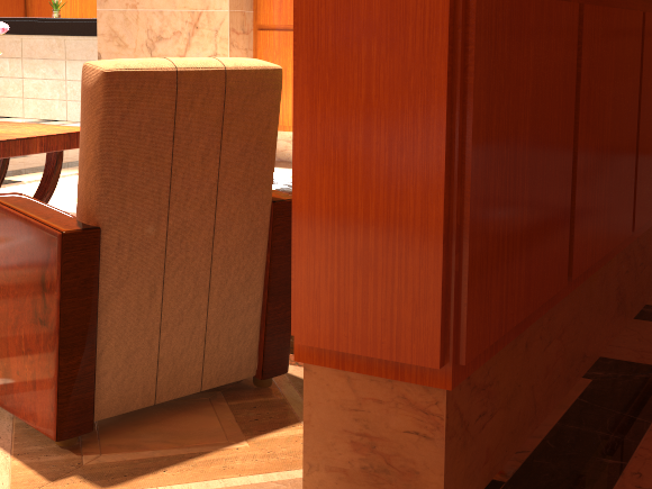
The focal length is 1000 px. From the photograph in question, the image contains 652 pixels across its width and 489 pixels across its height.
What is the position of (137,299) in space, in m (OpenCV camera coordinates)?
(-0.47, 0.14, 2.55)

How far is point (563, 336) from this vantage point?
2.83m

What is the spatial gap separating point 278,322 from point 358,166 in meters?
0.97

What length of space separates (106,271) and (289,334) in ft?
2.18

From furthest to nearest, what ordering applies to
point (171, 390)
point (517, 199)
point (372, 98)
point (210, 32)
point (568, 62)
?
1. point (210, 32)
2. point (171, 390)
3. point (568, 62)
4. point (517, 199)
5. point (372, 98)

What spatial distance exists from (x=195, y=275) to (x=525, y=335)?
2.84ft

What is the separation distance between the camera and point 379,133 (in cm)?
198

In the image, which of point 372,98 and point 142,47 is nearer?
point 372,98

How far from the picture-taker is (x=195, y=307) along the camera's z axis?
2678 millimetres

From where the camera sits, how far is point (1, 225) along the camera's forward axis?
101 inches

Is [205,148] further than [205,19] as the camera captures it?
No

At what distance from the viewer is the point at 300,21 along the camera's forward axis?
79.5 inches

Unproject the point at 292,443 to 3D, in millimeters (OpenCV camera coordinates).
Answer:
(-83, 501, 2583)

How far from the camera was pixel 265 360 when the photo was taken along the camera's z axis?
289 cm

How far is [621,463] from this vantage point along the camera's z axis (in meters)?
2.46

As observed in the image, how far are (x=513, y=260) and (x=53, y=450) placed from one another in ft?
4.03

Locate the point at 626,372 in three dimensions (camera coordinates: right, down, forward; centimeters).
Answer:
(94, 40, 311)

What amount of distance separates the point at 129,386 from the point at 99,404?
9 cm

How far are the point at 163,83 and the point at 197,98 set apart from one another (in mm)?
107

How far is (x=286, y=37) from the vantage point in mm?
7789

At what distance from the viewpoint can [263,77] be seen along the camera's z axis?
2597mm

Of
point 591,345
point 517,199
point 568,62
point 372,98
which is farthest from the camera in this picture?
point 591,345
